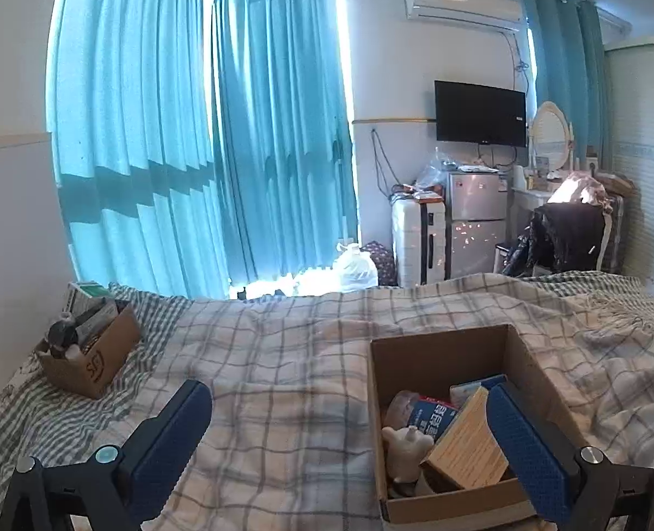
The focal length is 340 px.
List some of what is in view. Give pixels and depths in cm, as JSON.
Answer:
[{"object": "plaid blanket", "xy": [274, 406], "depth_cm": 41.9}, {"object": "smaller cardboard box", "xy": [88, 357], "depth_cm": 46.9}]

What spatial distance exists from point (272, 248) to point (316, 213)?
415 mm

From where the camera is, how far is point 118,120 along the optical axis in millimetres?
969

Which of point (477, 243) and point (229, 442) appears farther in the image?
point (477, 243)

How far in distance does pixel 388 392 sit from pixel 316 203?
81.56 inches

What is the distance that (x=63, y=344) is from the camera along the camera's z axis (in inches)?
18.33

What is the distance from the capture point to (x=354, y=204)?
2.348 m

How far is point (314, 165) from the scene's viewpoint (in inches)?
90.64

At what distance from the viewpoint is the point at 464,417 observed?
0.278 metres

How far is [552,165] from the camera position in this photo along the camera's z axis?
6.661ft

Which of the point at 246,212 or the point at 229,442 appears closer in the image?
the point at 229,442

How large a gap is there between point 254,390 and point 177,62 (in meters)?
1.742

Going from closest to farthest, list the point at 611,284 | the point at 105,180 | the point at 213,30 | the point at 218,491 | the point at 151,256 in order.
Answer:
the point at 218,491, the point at 611,284, the point at 105,180, the point at 151,256, the point at 213,30

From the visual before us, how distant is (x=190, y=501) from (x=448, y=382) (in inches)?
14.20

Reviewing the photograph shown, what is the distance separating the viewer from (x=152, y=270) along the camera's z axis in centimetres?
119.9

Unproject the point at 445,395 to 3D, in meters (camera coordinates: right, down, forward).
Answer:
(0.161, 0.176, 0.412)

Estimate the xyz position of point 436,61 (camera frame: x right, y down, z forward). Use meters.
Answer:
(0.739, -1.448, 1.948)

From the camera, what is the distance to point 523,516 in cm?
20.5
